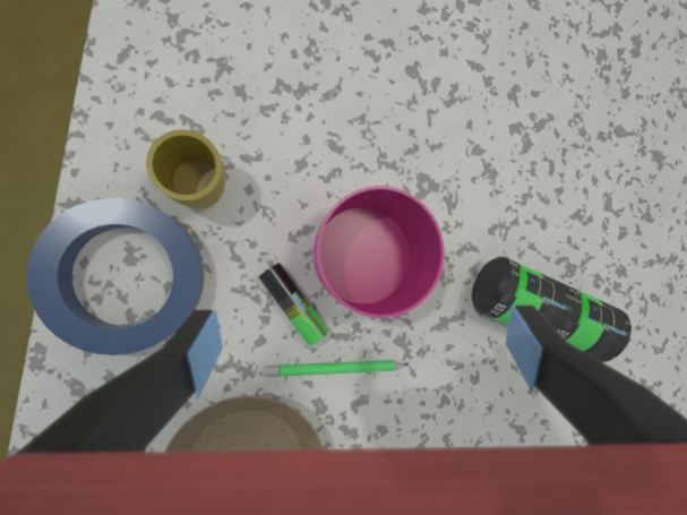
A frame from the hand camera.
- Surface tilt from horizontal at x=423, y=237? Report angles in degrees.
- 87 deg.
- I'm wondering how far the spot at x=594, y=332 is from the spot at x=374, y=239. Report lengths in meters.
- 0.203 m.
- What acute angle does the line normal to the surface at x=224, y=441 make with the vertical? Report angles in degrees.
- 0 deg.
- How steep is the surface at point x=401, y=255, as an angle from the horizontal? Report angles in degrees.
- 0 deg.
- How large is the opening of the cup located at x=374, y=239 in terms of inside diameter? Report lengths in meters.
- 0.090 m.
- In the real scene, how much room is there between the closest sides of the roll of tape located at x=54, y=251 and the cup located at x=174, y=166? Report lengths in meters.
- 0.012 m.
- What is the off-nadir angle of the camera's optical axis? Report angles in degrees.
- 10 deg.
